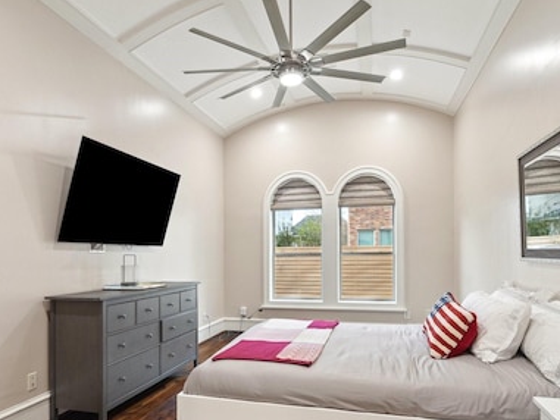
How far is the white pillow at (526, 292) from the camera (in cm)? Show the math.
Edges: (499, 287), (554, 299)
True size ≈ 37.1 cm
Size in pixels = √((554 − 499)² + (299 − 287)²) = 56 px
Focal length ≈ 370 px
Depth = focal length × true size / size in pixels = 370 × 37.1 / 56 = 245.1 cm
